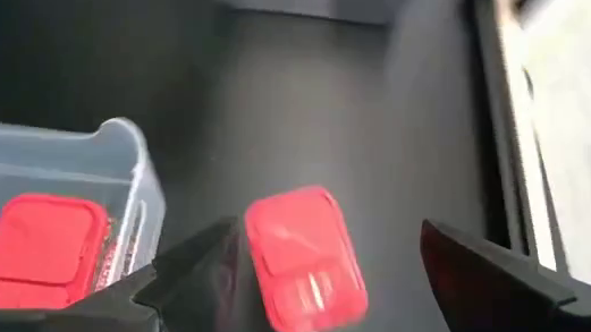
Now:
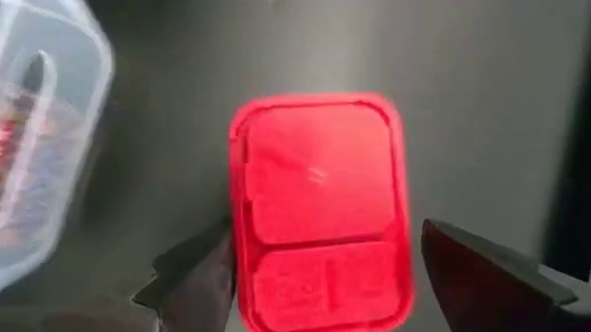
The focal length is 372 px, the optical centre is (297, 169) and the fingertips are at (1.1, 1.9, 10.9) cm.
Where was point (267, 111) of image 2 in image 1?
[267, 207]
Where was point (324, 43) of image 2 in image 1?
[297, 167]
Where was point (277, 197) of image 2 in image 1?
[276, 250]
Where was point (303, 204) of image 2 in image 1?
[291, 251]
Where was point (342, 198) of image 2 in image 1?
[311, 245]
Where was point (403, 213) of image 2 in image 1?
[345, 247]
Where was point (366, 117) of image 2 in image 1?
[317, 201]
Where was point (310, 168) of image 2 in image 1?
[292, 233]
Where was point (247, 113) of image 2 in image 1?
[252, 210]
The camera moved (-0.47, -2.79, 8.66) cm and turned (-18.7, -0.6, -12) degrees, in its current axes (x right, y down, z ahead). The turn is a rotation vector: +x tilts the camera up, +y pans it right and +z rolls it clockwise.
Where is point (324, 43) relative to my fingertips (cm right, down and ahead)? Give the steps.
In image 1: (297, 167)
Lens distortion: small, but the shift is too small to rely on once the turn is undone
Depth ~ 16.9 cm
Right of the camera = (x - centre x) * depth / focal length = (324 - 297) * 16.9 / 372 = 1.2 cm
Down from the camera = (y - centre y) * depth / focal length = (43 - 169) * 16.9 / 372 = -5.7 cm
From the fingertips = (right, down, depth) - fingertips = (1.2, -5.7, 16.9) - (1.1, 1.9, 10.9) = (0.1, -7.6, 6.0) cm
Between the fingers? no
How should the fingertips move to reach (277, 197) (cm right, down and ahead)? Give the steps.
In image 1: (276, 250)
Lens distortion: small
With the camera's turn undone = (276, 250) rotated by (18.7, 0.6, 12) degrees = (277, 122)
Parallax in y = 122 - 197 = -75 px
Pixels from centre = 122 - 169 = -47 px
Depth = (focal length * move down - pixels from centre * move ahead) / parallax = (372 * (-2.79) - (-47) * 8.66) / (-75) = (-1037.88 - (-407.02)) / (-75) = -630.86 / (-75) = 8.4 cm
Right of the camera = (x - centre x) * depth / focal length = (277 - 297) * 8.4 / 372 = -0.5 cm
Down from the camera = (y - centre y) * depth / focal length = (197 - 169) * 8.4 / 372 = 0.6 cm
From the fingertips = (right, down, depth) - fingertips = (-0.5, 0.6, 8.4) - (1.1, 1.9, 10.9) = (-1.6, -1.3, -2.5) cm
Between the fingers? no
